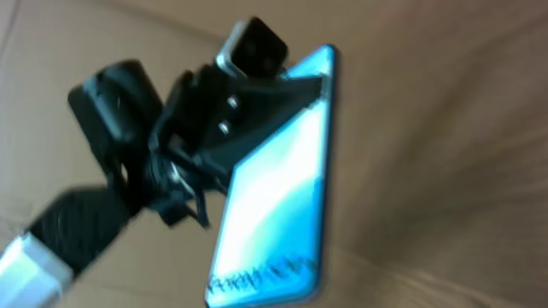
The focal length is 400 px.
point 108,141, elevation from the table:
11 inches.
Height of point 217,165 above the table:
8 inches.
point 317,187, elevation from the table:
7 inches.
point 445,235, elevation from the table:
0 inches.
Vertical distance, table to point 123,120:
11 inches.
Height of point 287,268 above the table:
7 inches.
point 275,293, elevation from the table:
7 inches.
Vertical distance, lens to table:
9 inches.
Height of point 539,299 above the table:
0 inches.
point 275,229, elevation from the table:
7 inches.
